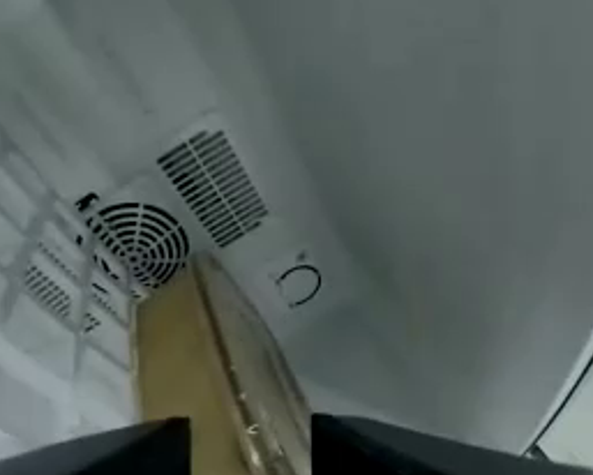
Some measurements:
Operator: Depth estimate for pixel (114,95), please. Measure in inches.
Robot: 6.9 in.
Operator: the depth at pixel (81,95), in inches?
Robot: 6.6 in.
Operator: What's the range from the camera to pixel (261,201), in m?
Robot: 0.253 m.
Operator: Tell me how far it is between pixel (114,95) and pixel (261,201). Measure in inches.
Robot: 4.9 in.
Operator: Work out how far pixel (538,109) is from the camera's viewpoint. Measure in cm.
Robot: 6.7 cm.
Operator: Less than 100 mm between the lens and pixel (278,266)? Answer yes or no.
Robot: No.
